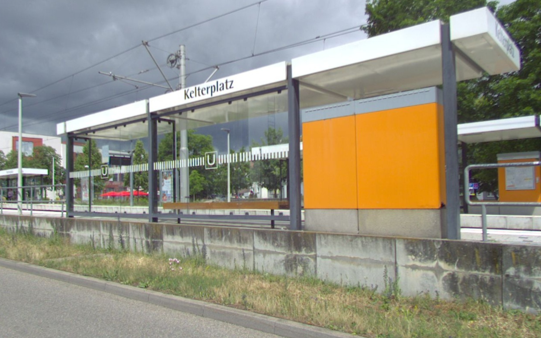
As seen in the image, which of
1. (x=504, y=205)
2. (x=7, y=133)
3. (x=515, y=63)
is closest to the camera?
(x=504, y=205)

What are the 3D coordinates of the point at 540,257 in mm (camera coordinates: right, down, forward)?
(2893, 941, 5039)

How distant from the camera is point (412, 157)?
6055 mm

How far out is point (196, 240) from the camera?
786 centimetres

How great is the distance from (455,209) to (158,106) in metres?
5.98

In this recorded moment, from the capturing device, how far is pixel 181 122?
33.8 ft

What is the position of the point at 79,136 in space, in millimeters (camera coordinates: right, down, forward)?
(-5152, -851, 11149)

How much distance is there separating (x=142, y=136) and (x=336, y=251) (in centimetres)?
802

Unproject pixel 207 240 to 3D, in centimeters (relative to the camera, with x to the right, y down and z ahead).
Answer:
(-119, 129, 795)

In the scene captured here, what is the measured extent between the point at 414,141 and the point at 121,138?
29.4ft

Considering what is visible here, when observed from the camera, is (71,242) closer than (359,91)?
No

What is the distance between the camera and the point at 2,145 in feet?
241

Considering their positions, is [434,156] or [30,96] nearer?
[434,156]

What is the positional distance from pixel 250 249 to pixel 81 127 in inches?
247

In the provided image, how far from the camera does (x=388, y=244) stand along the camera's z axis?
6030 mm

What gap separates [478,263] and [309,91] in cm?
390

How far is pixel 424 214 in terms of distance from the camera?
5.91m

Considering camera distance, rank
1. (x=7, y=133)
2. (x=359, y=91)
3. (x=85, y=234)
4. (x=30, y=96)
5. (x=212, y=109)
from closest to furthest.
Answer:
(x=359, y=91) < (x=212, y=109) < (x=85, y=234) < (x=30, y=96) < (x=7, y=133)

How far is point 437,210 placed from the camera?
19.1 feet

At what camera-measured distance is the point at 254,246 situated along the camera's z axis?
7.29 meters

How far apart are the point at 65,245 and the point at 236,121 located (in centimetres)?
550

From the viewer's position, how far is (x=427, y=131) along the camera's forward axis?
19.6 feet
